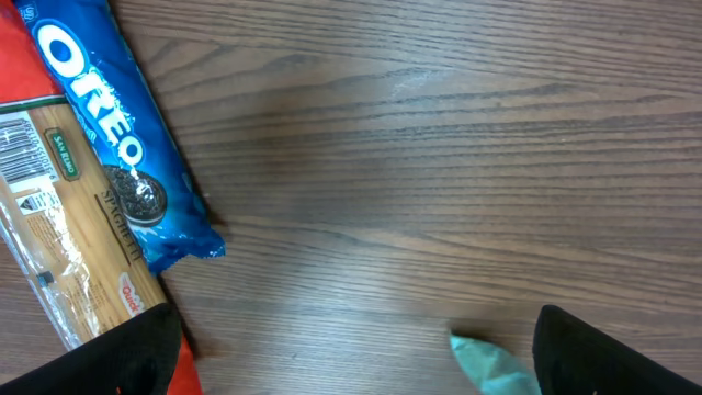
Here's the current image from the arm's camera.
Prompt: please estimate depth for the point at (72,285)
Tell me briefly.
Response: Maybe 23.4 cm.

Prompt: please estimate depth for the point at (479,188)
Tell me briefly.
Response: Maybe 26.7 cm.

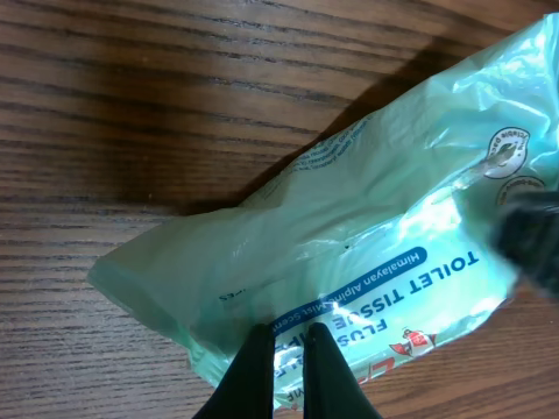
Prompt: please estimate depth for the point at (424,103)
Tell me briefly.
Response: Maybe 9.3 cm.

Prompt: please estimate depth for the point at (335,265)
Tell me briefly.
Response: Maybe 9.5 cm.

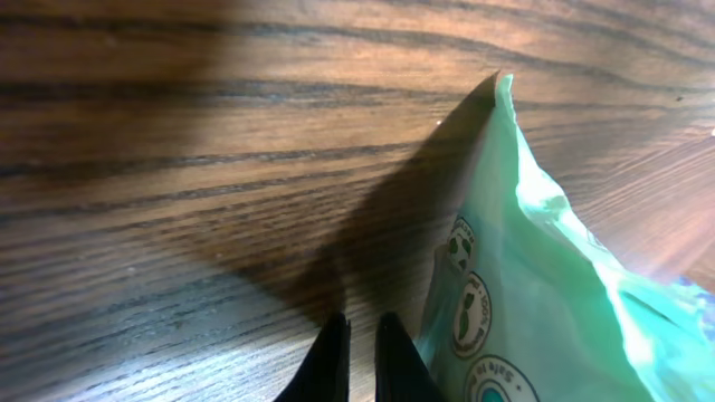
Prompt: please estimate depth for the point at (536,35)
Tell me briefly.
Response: Maybe 7.3 cm.

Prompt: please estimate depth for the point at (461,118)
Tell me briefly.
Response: Maybe 7.6 cm.

